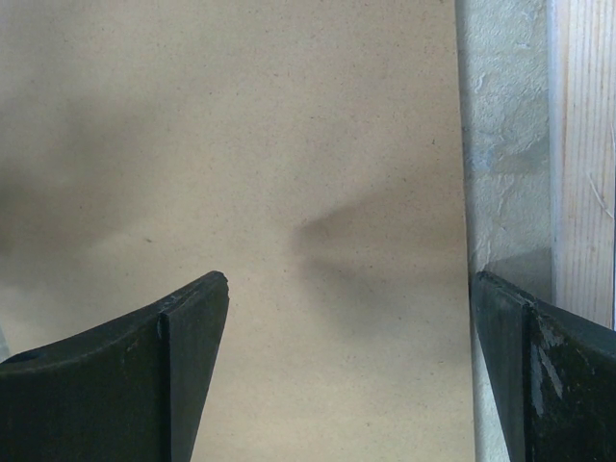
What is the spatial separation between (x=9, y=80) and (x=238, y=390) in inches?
7.72

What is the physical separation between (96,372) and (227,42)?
131 millimetres

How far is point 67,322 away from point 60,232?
6.1 centimetres

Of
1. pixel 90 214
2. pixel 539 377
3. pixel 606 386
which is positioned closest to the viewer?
pixel 606 386

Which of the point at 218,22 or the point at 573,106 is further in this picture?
the point at 218,22

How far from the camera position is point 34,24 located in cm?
21.0

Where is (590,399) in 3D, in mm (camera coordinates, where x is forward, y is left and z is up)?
(71, -52, -31)

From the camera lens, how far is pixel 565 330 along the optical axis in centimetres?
8.4

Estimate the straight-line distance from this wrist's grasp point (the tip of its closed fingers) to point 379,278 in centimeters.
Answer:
2.0

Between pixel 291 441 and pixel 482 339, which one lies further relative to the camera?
pixel 291 441

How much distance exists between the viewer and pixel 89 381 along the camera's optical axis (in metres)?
0.08

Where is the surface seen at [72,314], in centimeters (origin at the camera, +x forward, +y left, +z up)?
(26.6, 14.0, -5.0)

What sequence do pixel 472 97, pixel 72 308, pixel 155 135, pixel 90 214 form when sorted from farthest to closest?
pixel 72 308 → pixel 90 214 → pixel 155 135 → pixel 472 97

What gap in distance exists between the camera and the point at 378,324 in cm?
17.0

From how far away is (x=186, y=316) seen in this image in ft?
0.38

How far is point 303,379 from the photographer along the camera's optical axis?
19.7 cm

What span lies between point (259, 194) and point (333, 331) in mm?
67

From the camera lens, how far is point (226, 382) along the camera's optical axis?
8.73 inches

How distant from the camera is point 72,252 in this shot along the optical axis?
248 mm

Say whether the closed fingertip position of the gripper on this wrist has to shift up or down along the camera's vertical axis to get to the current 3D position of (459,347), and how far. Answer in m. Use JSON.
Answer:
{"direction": "down", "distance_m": 0.028}

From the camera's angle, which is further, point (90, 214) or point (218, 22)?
point (90, 214)

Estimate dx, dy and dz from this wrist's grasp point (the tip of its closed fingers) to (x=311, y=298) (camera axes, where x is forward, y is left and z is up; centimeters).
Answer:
(3.3, 1.3, -1.2)

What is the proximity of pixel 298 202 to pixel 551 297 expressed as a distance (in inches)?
3.96

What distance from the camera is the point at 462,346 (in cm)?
15.6

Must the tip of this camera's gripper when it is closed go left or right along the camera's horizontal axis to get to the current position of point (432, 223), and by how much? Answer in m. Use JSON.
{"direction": "right", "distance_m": 0.030}

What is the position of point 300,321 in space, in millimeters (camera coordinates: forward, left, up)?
(188, 3, -41)

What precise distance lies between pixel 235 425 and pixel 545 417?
18.0 centimetres
